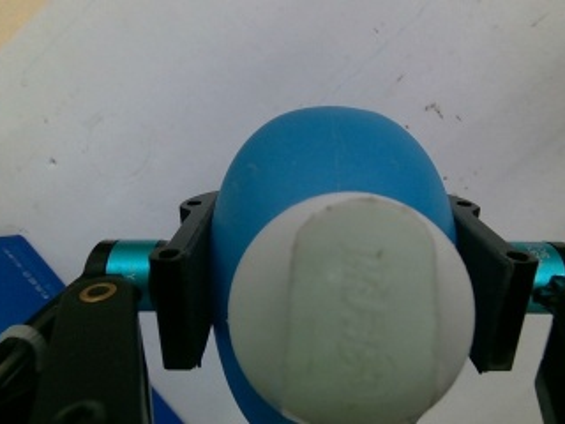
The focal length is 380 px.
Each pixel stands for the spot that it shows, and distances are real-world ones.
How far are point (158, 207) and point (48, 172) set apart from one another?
91 mm

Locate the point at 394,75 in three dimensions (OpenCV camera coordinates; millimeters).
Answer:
(82, -101, 279)

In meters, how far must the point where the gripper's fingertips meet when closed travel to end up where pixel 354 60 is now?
0.21

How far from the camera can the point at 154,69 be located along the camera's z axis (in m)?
0.29

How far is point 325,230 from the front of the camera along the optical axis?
61mm

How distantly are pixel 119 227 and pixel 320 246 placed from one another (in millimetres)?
272

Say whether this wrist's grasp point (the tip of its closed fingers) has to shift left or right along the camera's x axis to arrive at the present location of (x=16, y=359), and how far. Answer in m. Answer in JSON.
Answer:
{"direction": "left", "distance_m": 0.057}

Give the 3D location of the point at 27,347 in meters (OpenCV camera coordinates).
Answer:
(-0.044, 0.023, 0.067)

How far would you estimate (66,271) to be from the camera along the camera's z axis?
11.87 inches

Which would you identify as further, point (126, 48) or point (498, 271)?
point (126, 48)

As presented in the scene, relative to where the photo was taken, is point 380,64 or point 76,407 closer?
point 76,407

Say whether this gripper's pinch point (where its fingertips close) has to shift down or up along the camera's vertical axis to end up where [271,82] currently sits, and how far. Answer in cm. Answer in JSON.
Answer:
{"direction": "up", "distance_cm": 10.4}

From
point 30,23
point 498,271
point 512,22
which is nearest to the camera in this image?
point 498,271

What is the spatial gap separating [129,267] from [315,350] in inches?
1.87

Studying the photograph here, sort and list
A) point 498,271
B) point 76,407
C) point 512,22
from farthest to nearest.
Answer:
point 512,22 > point 498,271 > point 76,407

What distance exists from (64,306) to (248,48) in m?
0.26

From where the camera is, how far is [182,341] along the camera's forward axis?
8.0 cm

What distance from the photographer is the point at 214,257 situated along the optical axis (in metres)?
0.09

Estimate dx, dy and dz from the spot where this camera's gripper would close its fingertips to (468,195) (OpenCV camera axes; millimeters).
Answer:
(125, -20, 164)

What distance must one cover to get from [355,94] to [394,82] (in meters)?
0.03

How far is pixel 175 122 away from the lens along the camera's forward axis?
292mm

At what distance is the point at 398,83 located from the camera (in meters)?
0.28

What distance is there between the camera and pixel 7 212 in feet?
1.00

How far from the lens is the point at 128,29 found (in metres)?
0.29

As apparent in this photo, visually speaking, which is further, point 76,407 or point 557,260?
point 557,260

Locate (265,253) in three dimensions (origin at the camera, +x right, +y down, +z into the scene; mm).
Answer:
(-3, 7, 66)

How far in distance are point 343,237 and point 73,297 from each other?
0.162ft
